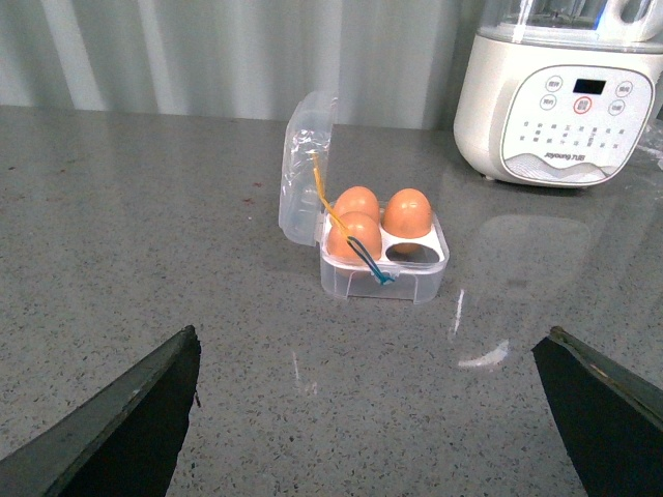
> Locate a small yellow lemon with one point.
This image doesn't seem to have a small yellow lemon in it.
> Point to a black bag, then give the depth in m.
This image doesn't seem to have a black bag in it.
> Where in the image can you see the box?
(383, 274)
